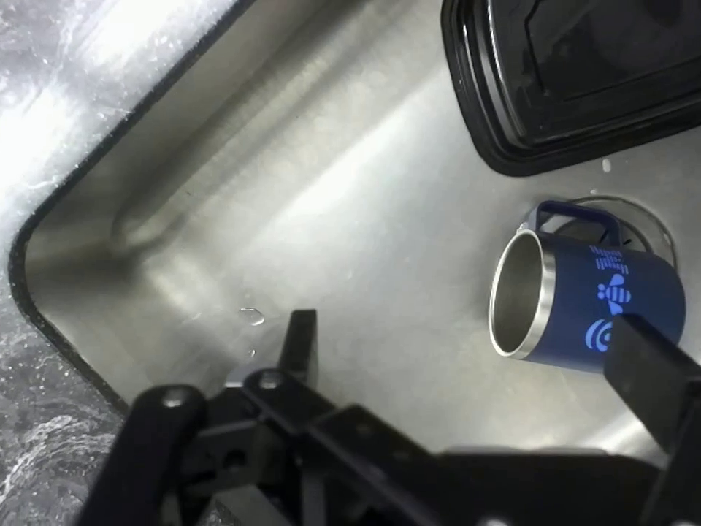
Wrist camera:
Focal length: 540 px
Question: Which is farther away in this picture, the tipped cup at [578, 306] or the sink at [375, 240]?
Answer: sink

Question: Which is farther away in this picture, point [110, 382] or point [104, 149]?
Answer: point [110, 382]

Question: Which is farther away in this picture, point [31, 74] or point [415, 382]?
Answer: point [415, 382]

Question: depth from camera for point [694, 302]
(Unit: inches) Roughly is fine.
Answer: 16

